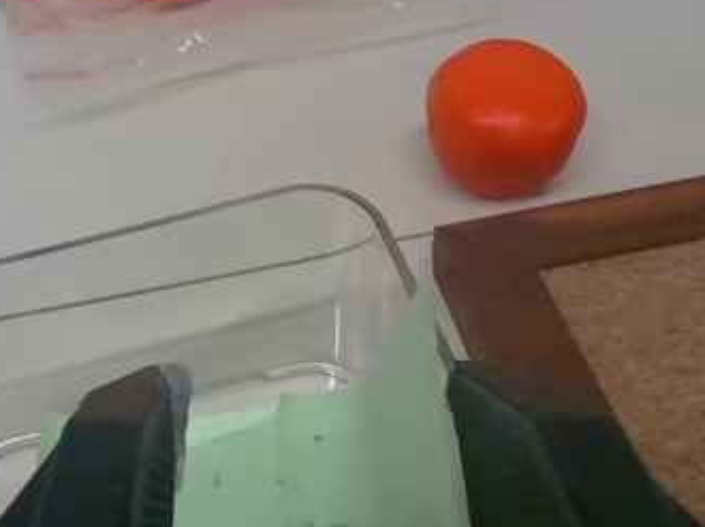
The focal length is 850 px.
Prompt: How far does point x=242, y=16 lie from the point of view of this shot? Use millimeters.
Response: 295

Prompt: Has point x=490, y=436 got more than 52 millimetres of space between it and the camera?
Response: yes

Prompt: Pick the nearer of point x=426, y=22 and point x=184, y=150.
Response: point x=184, y=150

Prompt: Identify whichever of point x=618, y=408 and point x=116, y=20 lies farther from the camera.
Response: point x=116, y=20

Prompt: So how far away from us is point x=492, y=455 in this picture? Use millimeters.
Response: 87

